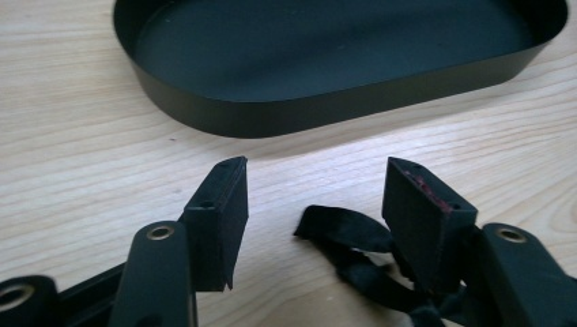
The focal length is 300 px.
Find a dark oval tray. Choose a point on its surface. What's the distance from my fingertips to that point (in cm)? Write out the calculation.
Where the fingertips would meet: at (313, 183), depth: about 11.4 cm
Dark oval tray: at (327, 102), depth: about 15.1 cm
Ahead = object depth - fingertip depth = 15.1 - 11.4 = 3.7 cm
Right of the fingertips: about 1.0 cm
Down from the fingertips: about -3.9 cm
Straight-line distance = sqrt(ahead^2 + right^2 + down^2) = sqrt(3.7^2 + 1.0^2 + (-3.9)^2) = 5.5 cm
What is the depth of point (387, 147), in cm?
16.6
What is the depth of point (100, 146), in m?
0.15
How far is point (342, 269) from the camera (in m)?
0.13
